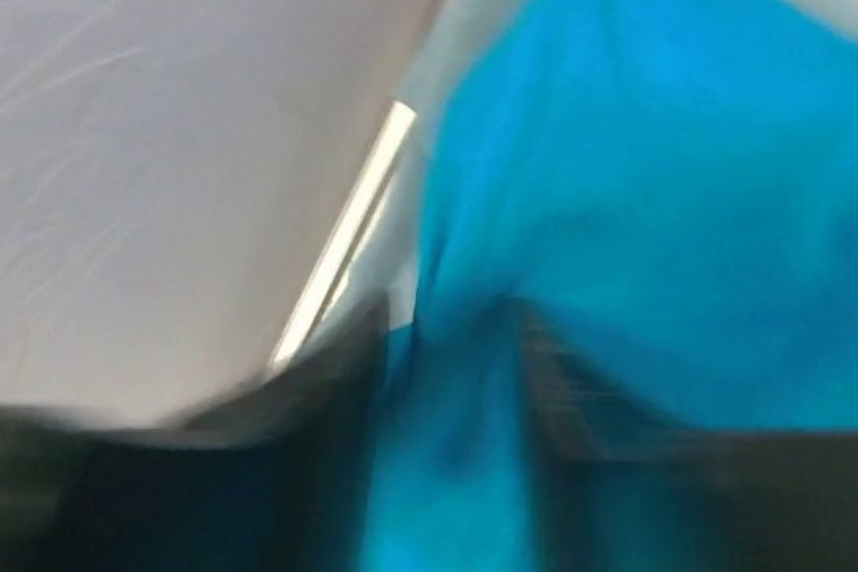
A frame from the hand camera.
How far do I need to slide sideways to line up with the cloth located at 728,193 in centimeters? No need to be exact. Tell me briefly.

For the cloth located at 728,193: 8 cm to the right.

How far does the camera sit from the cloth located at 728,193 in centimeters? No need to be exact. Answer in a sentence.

I'd estimate 19 cm.

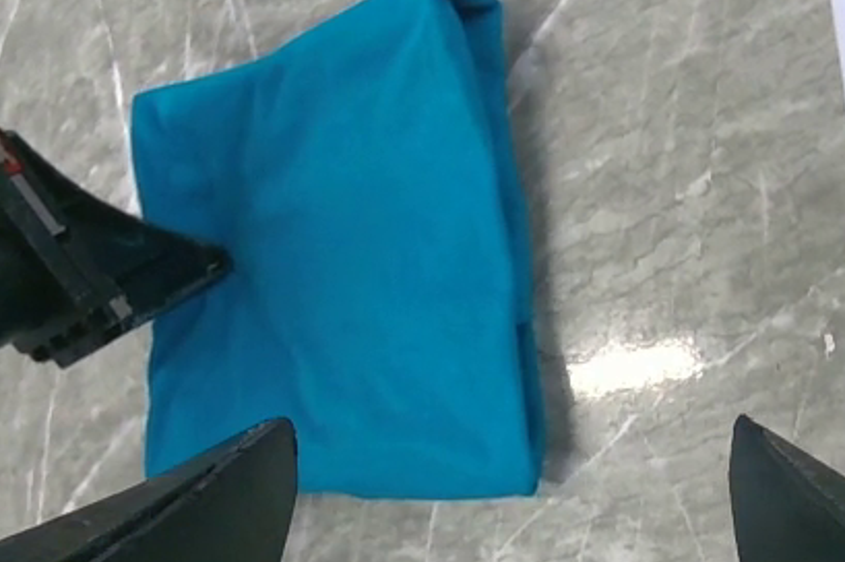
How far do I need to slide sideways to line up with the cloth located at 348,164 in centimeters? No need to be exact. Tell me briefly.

For the cloth located at 348,164: 9 cm to the left.

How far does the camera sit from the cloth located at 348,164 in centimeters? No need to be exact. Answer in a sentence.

I'd estimate 38 cm.

